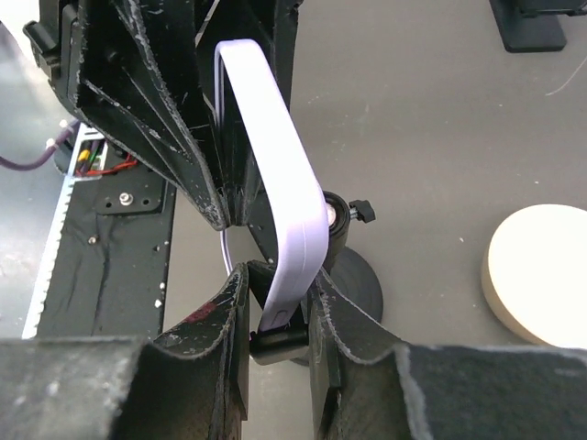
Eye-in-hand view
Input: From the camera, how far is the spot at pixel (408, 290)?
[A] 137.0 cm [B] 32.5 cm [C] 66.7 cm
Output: [B]
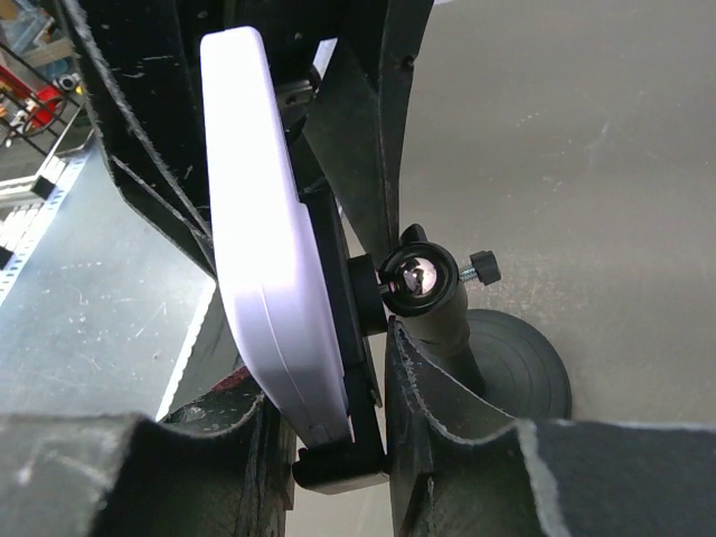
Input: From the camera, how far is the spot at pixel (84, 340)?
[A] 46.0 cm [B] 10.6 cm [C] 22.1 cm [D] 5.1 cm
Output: [A]
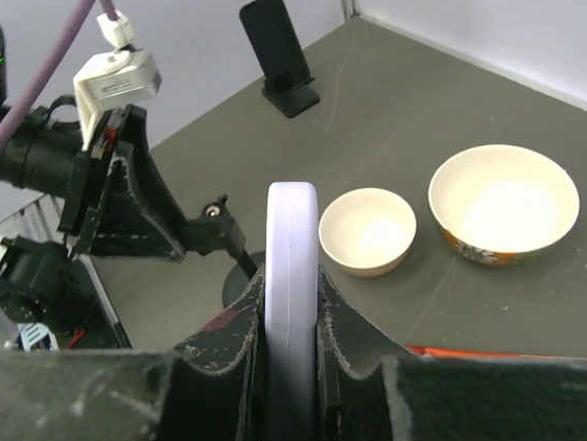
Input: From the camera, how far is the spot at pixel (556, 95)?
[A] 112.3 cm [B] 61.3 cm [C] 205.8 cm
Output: [B]
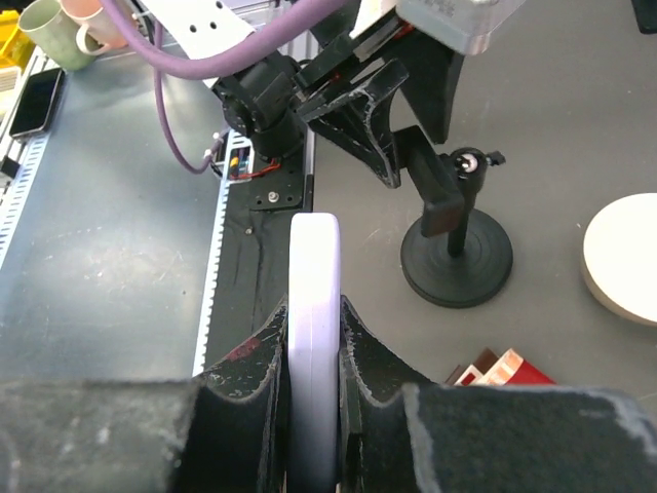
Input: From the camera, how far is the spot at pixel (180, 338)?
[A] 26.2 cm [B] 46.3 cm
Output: [B]
